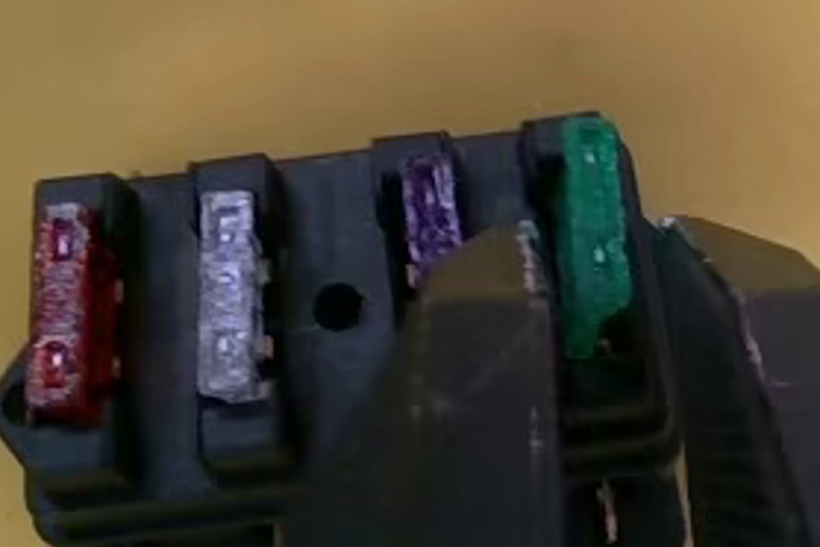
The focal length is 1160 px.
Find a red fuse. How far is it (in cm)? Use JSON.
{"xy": [72, 301], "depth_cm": 10.6}
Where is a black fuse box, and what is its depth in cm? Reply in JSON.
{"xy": [163, 486], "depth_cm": 10.5}
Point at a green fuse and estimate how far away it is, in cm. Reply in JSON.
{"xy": [595, 260], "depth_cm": 10.6}
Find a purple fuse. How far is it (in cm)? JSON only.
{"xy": [430, 216], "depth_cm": 11.2}
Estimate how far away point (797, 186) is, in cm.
13.5
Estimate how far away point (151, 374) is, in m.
0.110
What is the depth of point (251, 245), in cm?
11.0
